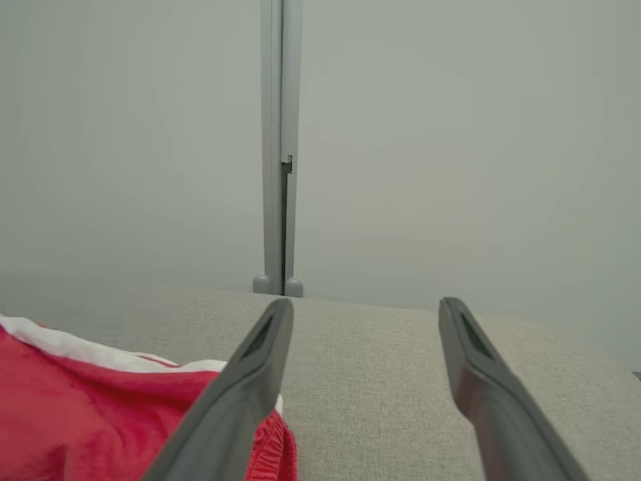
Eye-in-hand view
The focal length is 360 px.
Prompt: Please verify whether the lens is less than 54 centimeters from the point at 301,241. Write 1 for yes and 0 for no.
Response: 0

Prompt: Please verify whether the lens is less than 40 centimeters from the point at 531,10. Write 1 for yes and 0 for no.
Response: 0

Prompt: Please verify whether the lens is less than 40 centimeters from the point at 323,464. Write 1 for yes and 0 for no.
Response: 1

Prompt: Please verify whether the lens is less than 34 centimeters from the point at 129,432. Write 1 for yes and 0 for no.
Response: 1

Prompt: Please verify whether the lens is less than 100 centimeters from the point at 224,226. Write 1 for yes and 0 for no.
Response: 1

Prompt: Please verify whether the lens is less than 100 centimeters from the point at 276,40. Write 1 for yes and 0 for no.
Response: 1

